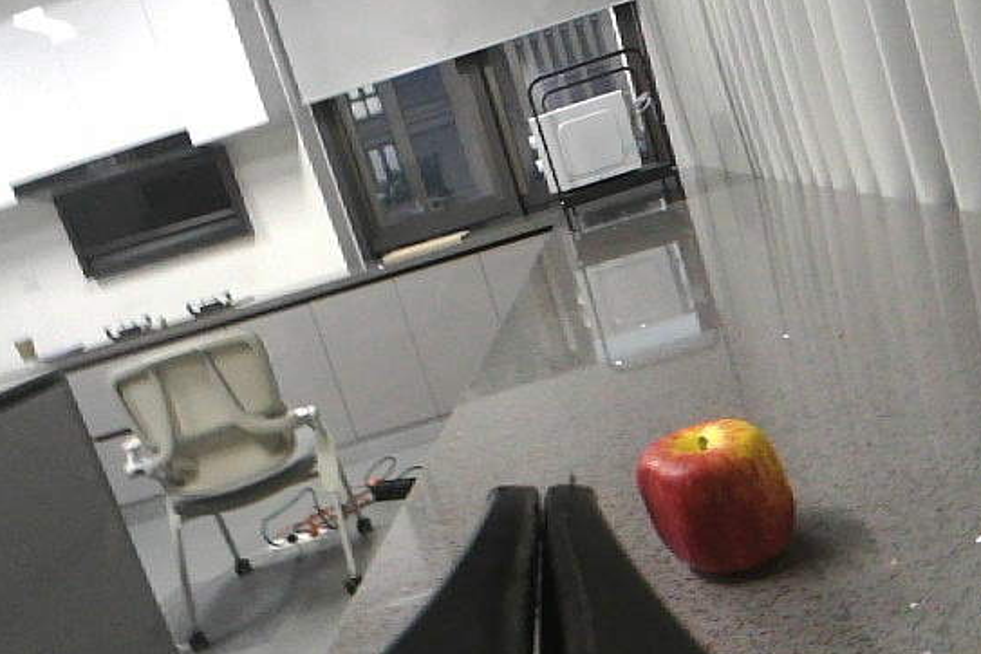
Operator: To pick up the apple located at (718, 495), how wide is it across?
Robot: 2.6 inches
